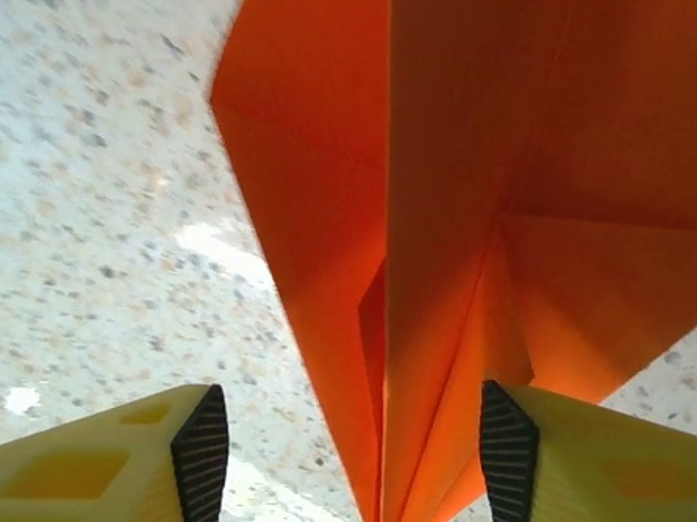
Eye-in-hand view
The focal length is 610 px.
- Please find the distance between the paper @ x=546, y=88 and the gripper's fingertips.
- approximately 2.4 inches
